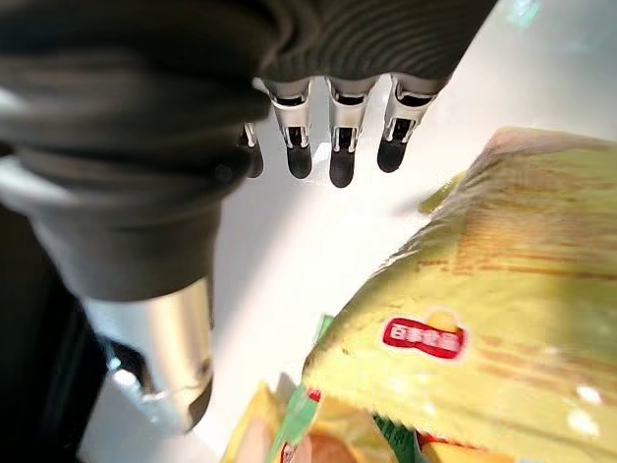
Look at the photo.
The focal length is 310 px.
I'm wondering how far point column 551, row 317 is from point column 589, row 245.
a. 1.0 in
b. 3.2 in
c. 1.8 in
a. 1.0 in
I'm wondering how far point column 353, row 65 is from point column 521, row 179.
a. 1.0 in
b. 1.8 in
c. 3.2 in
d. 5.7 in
c. 3.2 in
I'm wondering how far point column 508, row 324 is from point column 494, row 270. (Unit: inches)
0.6 in.
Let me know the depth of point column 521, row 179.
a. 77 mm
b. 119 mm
b. 119 mm
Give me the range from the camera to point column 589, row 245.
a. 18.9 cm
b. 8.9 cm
b. 8.9 cm
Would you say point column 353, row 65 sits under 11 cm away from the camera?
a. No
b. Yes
b. Yes
